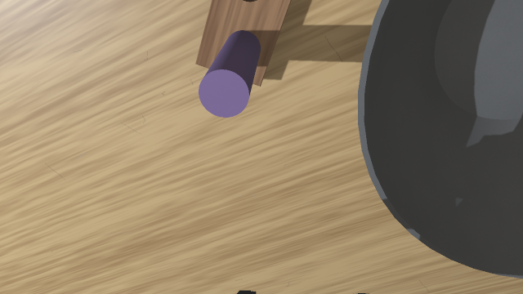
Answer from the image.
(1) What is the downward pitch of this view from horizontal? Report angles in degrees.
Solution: about 61 degrees
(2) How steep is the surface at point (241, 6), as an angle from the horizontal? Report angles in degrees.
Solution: about 1 degree
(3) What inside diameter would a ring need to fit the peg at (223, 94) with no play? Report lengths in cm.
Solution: about 1.7 cm
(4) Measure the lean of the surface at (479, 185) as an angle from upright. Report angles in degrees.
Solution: about 36 degrees
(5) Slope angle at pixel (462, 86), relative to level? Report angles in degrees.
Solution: about 0 degrees
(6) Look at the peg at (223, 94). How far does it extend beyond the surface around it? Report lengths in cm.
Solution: about 6.2 cm
